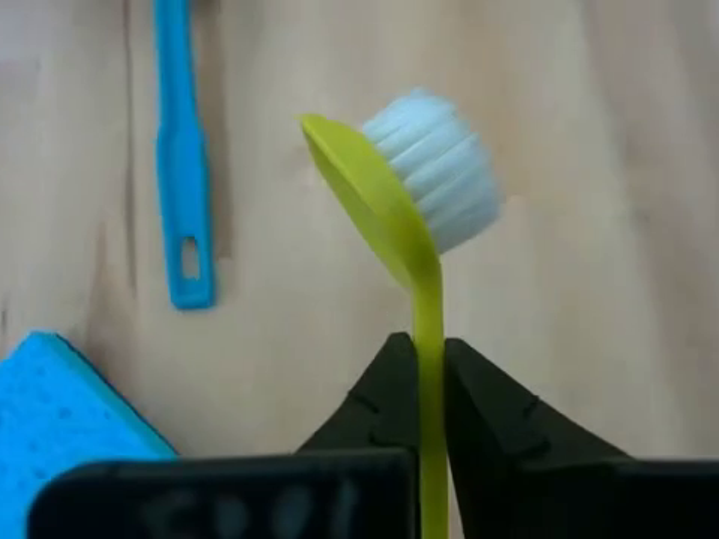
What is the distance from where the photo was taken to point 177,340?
0.217 meters

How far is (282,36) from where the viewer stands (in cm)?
24.9

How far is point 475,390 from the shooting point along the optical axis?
0.252ft

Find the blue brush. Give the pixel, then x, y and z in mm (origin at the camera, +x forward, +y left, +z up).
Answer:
[180, 166], at (225, 81, 46)

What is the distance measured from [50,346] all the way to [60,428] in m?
0.033

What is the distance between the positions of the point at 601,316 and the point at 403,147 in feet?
0.496

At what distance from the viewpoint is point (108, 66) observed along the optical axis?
248 millimetres

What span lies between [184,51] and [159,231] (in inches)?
3.51

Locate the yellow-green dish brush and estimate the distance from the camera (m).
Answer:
(409,180), 0.107 m

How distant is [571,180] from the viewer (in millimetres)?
227

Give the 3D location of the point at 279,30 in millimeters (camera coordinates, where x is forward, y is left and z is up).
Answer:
(250, 40, 122)

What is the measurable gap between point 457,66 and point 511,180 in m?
0.066

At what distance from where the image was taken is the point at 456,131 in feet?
0.359

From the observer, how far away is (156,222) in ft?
0.752

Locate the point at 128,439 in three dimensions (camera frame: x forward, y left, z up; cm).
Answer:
(19.2, 8.9, -6.6)

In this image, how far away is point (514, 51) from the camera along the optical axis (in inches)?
9.58
